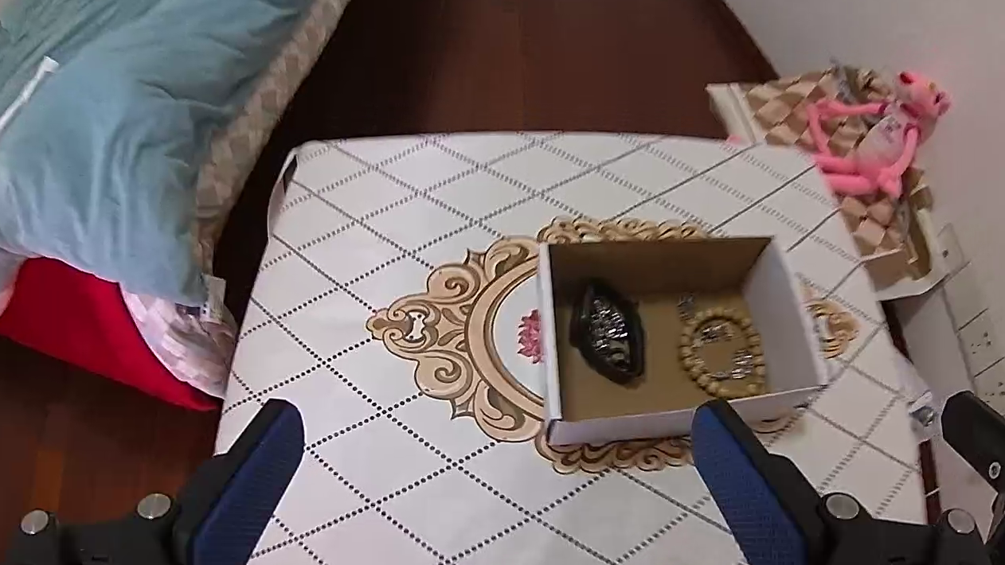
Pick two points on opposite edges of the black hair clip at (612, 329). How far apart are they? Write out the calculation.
Real size ≈ 5.5 cm
Edges: (587, 363), (633, 303)
Apparent size = sqrt((633 - 587)^2 + (363 - 303)^2) = 76 px
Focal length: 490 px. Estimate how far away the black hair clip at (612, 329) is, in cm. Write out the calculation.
Distance = focal length * real size / apparent size = 490 * 5.5 / 76 = 35.5 cm
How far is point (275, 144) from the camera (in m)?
1.16
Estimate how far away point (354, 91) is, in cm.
126.8
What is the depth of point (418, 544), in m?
0.28
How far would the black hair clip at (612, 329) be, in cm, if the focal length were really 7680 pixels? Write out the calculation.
Distance = focal length * real size / apparent size = 7680 * 5.5 / 76 = 555.8 cm
